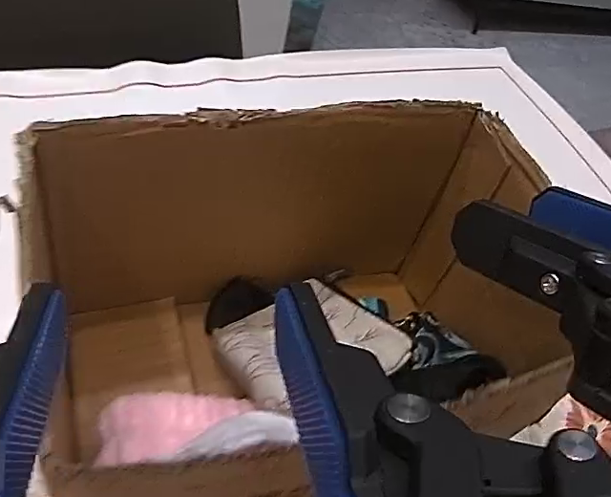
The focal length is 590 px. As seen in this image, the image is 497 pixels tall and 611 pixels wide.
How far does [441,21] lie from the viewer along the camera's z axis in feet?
7.830

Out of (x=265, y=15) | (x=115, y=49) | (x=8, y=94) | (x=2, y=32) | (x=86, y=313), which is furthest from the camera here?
(x=265, y=15)

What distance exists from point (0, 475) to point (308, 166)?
0.236 metres

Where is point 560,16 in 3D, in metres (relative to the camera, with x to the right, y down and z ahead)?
(1.306, -1.043, 2.532)

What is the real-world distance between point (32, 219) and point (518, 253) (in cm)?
16.5

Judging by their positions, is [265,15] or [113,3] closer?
[113,3]

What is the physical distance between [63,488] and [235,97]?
420 mm

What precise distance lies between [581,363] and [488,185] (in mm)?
220

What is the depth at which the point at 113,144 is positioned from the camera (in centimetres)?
23.8

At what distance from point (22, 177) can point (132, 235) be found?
3.52 inches

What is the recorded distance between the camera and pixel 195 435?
24.8 cm

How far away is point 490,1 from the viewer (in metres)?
2.269

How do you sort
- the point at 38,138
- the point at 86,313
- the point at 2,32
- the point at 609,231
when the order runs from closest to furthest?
the point at 609,231
the point at 38,138
the point at 86,313
the point at 2,32

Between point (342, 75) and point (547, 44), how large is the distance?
233.3cm

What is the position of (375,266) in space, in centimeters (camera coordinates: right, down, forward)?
(4.7, 1.2, 39.0)

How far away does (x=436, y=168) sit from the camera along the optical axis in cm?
32.8

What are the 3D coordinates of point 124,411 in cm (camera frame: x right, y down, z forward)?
(-7.8, 7.6, 25.2)

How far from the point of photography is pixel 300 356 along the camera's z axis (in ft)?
0.350

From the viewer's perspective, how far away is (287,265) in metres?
0.355

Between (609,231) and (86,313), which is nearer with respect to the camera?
(609,231)

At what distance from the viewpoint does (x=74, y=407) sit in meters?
0.294

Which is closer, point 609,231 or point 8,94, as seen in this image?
point 609,231

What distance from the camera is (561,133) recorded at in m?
0.596
